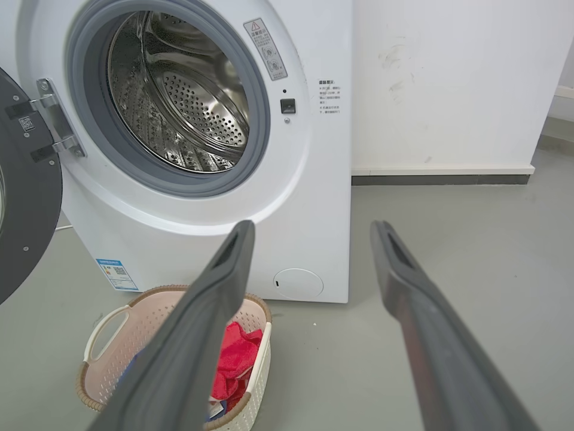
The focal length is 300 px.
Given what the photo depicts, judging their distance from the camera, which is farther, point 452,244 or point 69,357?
point 452,244

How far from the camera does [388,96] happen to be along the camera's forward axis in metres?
0.94

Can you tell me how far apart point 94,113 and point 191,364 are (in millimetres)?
596

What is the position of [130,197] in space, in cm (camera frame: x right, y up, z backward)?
(-31.8, 3.7, -61.6)

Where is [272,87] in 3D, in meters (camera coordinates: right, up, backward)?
(-0.021, 0.191, -0.437)

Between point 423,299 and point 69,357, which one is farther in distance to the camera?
point 69,357

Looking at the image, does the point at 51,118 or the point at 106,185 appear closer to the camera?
the point at 51,118

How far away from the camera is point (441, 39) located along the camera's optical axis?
824 millimetres

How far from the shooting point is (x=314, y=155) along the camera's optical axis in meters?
0.47

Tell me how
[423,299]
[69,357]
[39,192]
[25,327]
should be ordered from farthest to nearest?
[25,327] > [69,357] > [39,192] > [423,299]

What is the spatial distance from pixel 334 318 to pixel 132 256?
48.9cm

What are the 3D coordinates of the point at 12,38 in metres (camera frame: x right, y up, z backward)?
(-0.419, 0.270, -0.450)

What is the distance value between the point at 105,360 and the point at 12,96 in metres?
0.46

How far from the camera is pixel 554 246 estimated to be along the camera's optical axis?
0.77 meters

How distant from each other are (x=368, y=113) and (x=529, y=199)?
637 millimetres

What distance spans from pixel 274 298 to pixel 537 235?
0.80 m

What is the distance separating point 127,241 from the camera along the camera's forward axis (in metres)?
0.67

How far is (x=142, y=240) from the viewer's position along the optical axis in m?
0.66

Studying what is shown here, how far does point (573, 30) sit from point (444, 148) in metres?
0.47

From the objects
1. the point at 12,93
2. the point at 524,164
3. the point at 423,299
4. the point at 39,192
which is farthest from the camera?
the point at 524,164

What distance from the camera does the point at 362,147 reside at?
41.54 inches

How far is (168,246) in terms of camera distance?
65.8 centimetres

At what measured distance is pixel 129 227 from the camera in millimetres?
642
